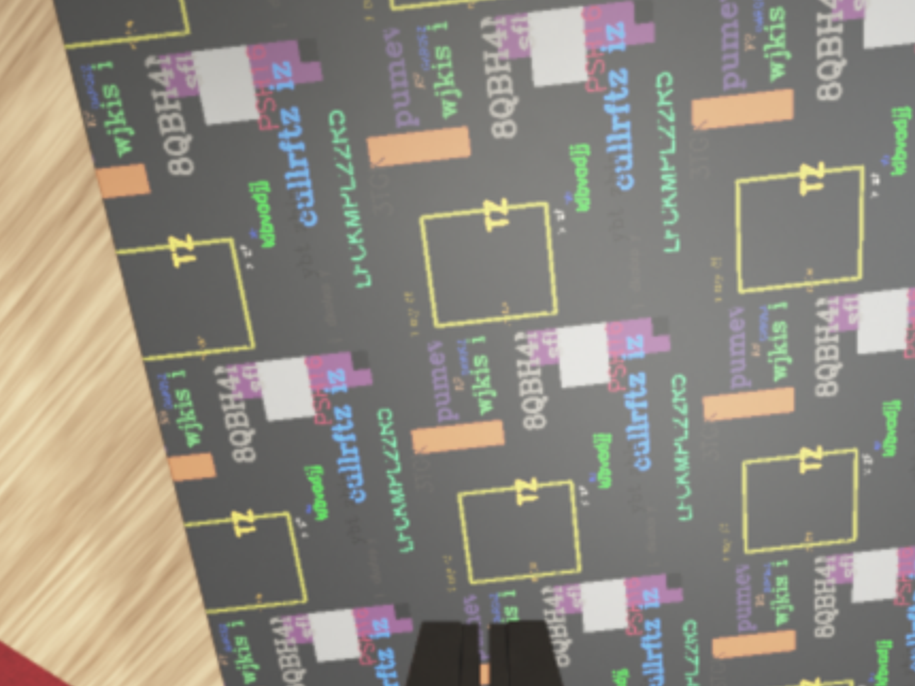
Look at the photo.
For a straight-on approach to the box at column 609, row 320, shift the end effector 1.1 inches to the right and 0.1 inches up.
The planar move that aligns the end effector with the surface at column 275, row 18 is 1.6 inches to the left and 2.6 inches up.
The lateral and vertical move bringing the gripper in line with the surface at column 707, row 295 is 1.9 inches to the right and 0.3 inches up.
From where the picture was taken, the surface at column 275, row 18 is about 7.1 inches away.
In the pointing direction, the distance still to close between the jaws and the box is 3.9 inches.
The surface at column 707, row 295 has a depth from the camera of 7.9 inches.
